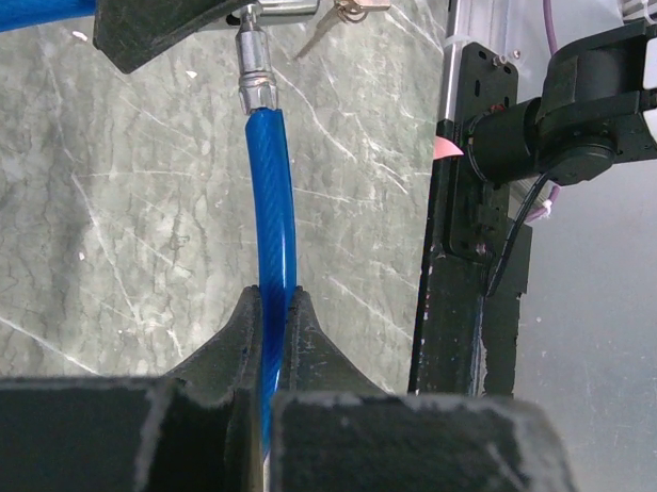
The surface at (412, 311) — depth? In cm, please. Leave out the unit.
37.8
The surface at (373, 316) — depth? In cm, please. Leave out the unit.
35.7
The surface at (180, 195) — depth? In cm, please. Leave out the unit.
28.5
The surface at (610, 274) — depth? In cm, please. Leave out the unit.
53.4
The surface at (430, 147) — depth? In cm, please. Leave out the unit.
40.3
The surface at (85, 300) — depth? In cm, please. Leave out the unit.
25.1
